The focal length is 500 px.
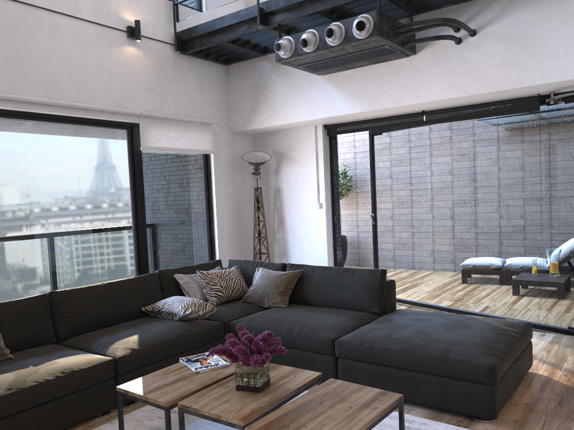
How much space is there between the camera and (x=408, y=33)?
392 cm

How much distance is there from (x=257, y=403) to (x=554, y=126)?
357 cm

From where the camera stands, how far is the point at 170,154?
5.09 meters

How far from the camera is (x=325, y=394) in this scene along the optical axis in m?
2.34

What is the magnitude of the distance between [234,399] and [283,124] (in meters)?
3.44

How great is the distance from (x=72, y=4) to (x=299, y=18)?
190 cm

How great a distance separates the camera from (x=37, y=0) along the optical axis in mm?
3918

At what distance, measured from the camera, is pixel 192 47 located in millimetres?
4979

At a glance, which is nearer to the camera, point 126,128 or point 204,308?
point 204,308

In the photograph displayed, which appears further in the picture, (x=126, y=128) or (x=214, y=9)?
(x=214, y=9)

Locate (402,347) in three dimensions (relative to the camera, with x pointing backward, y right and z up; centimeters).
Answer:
(-301, 70, -76)

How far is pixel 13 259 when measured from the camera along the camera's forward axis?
3.85 meters

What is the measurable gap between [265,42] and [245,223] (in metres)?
2.04

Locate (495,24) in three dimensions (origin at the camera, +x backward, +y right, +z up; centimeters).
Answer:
(-391, 164, 156)

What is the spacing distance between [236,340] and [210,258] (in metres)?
3.06

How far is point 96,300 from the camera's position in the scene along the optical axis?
12.3 ft

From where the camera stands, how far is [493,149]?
475cm

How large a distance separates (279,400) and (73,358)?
1.46m

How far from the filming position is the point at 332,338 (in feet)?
10.8

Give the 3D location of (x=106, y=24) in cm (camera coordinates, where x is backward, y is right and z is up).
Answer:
(-441, -160, 176)

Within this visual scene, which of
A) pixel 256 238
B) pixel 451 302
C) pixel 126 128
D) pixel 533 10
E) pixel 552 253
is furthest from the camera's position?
pixel 256 238

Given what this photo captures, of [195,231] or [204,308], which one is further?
[195,231]

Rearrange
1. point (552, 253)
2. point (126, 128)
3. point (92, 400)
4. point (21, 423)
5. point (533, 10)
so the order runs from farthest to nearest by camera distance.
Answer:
point (126, 128) → point (552, 253) → point (533, 10) → point (92, 400) → point (21, 423)
